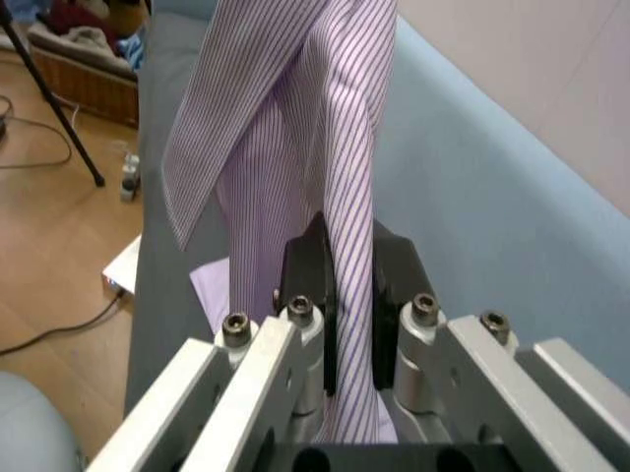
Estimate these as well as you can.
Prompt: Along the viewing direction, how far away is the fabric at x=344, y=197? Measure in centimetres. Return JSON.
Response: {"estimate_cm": 11.8}

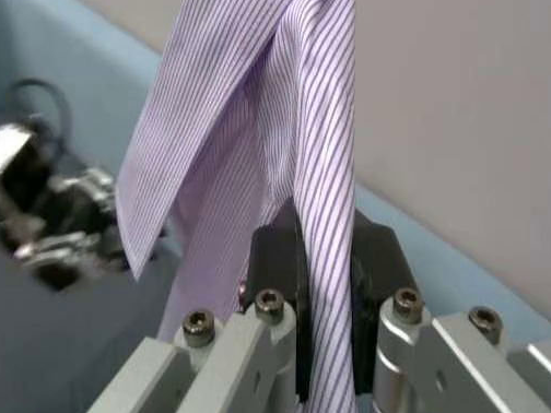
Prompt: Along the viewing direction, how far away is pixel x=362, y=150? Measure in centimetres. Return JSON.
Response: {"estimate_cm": 74.1}

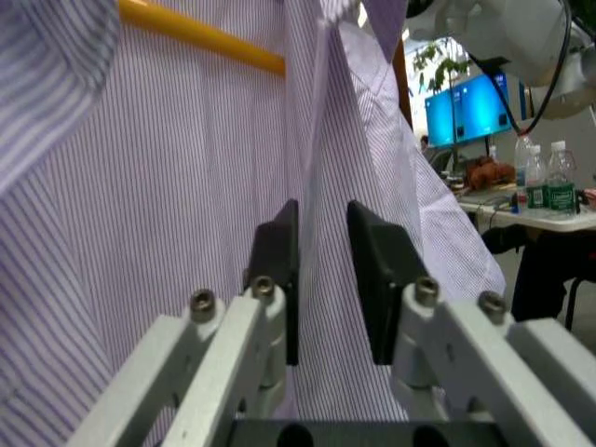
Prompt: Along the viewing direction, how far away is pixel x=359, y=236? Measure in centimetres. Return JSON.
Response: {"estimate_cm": 12.5}

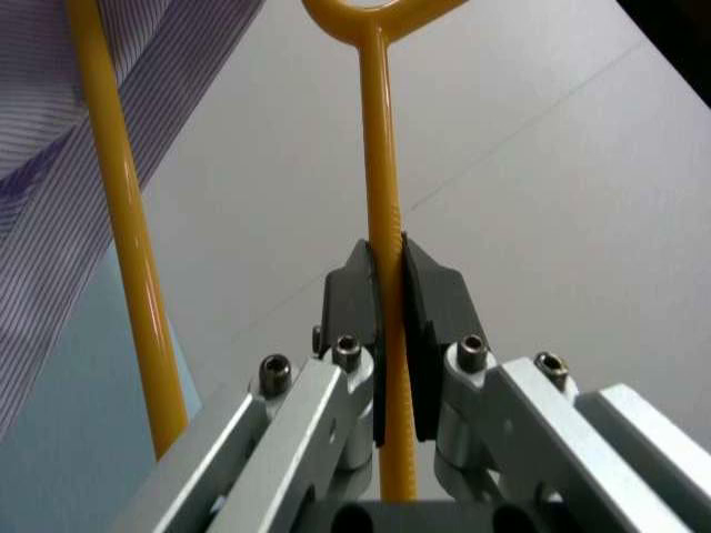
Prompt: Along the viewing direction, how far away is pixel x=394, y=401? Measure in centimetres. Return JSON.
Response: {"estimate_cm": 12.1}

